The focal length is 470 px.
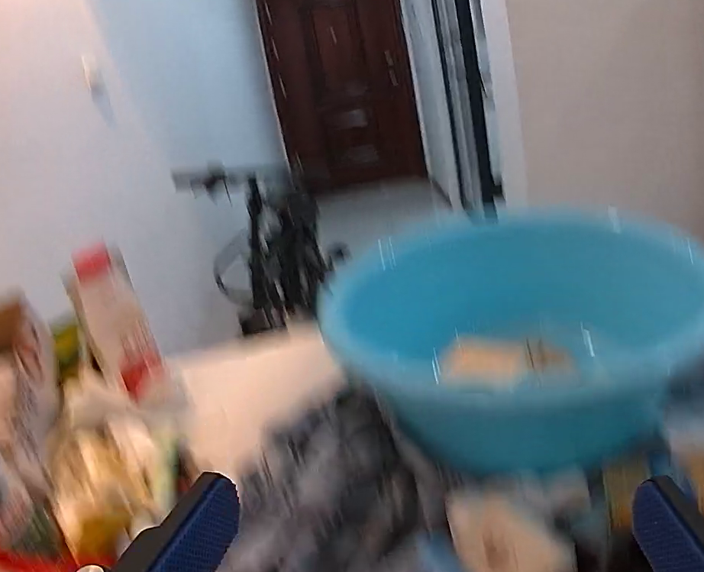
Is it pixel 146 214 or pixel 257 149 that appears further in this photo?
pixel 257 149

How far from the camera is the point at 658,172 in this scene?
146.0 centimetres

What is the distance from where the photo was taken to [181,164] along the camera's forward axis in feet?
5.799

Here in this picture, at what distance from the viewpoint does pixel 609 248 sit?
38.8cm

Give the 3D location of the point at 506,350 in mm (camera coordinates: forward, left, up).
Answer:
(338, -116, -48)

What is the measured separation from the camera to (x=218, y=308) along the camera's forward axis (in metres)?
1.930

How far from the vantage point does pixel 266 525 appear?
10.32 inches

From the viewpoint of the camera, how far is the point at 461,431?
0.266 m

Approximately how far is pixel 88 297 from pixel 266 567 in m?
0.321

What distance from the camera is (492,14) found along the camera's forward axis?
1399 millimetres

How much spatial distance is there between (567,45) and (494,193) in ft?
4.344

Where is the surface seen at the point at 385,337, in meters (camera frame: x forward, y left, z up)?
(0.389, -0.028, -0.042)

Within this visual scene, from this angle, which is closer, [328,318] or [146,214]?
[328,318]

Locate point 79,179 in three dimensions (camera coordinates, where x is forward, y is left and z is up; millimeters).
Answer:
(1064, 722, 293)

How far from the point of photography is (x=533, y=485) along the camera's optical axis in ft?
0.825

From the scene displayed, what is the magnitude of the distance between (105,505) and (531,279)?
43.1cm

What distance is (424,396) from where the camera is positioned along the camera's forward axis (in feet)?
0.740

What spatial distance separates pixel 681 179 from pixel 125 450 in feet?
6.283

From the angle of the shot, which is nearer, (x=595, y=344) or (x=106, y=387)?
(x=595, y=344)

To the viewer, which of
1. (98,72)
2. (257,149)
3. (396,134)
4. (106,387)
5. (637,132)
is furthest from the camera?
(396,134)

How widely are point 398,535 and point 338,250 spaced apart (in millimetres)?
2706

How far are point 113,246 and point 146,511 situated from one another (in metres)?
1.056

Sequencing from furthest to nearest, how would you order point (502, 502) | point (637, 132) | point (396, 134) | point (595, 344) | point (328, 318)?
1. point (396, 134)
2. point (637, 132)
3. point (595, 344)
4. point (328, 318)
5. point (502, 502)
